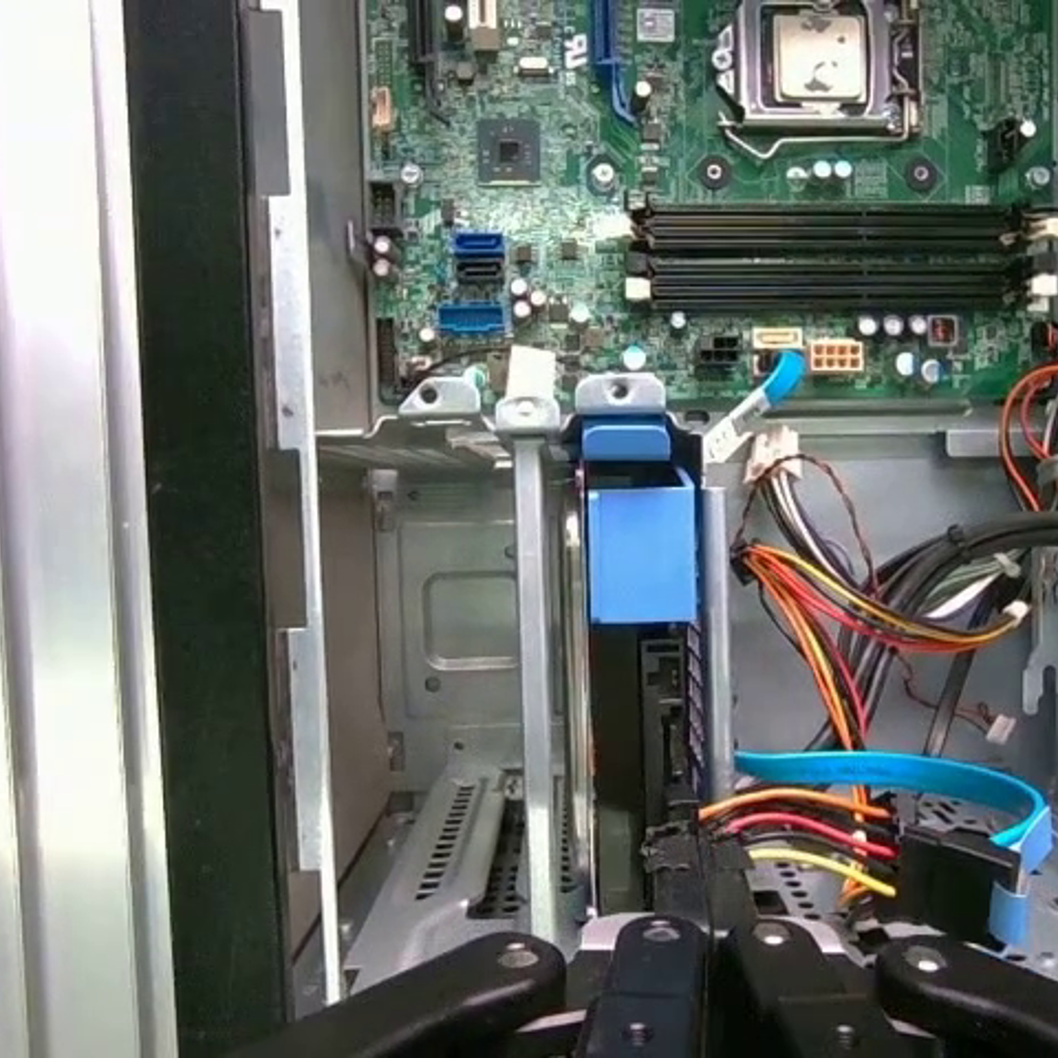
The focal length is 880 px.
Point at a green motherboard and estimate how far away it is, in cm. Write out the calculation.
Position in the image: (653, 186)
Endpoints: (371, 202), (1050, 202)
Span in pixels = 1050 - 371 = 679 px
True span ~ 24.4 cm
Distance from the camera = focal length * true span / span in pixels = 880 * 24.4 / 679 = 31.6 cm
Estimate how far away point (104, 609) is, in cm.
31.8
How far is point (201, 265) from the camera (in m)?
0.15
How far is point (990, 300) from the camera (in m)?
0.31
